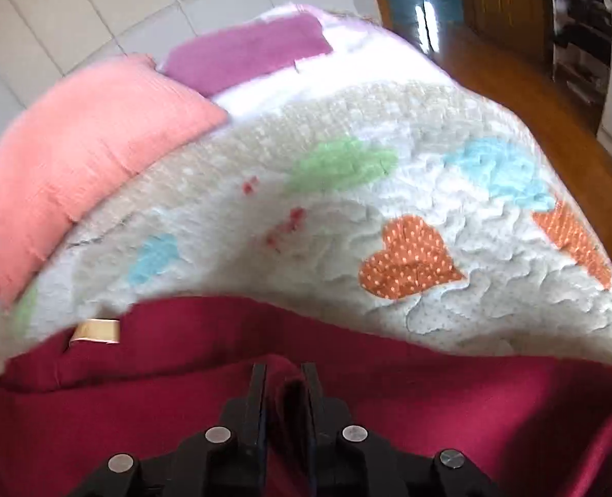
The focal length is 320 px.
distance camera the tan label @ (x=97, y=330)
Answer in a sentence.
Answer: The z-distance from the camera to the tan label @ (x=97, y=330) is 18.3 cm.
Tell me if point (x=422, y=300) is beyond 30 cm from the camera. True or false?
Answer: False
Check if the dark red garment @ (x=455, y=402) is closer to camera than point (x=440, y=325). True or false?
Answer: True
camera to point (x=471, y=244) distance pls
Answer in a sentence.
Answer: Point (x=471, y=244) appears at a camera distance of 15.4 cm.
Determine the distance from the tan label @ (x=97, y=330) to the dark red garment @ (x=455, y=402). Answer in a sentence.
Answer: The actual distance between the tan label @ (x=97, y=330) and the dark red garment @ (x=455, y=402) is close to 22.3 cm.
